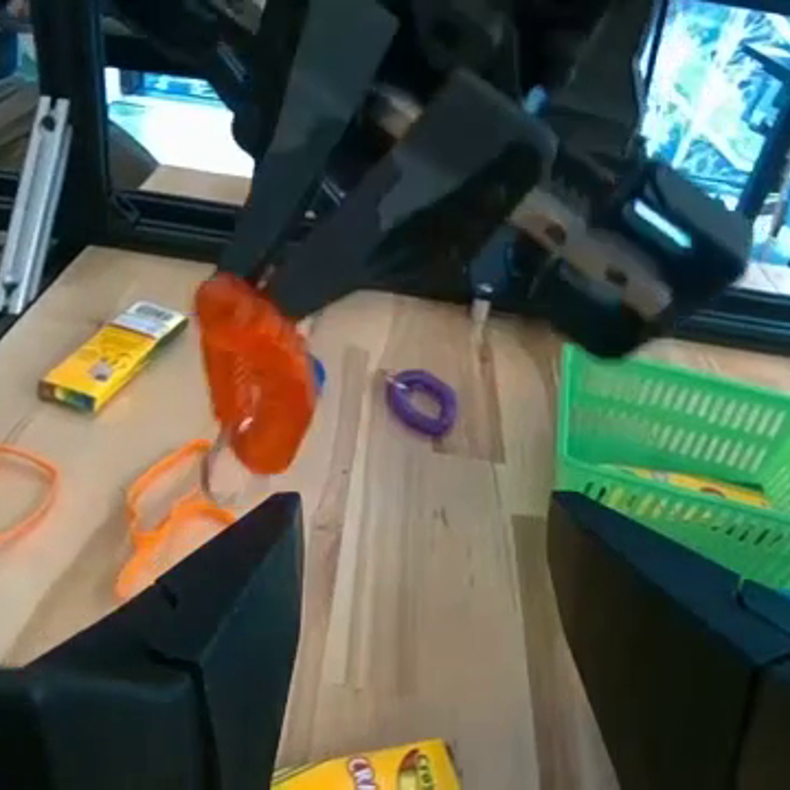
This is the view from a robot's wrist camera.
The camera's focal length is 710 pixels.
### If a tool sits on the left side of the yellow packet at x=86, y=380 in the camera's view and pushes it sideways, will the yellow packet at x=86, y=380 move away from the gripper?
no

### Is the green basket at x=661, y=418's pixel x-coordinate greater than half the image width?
yes

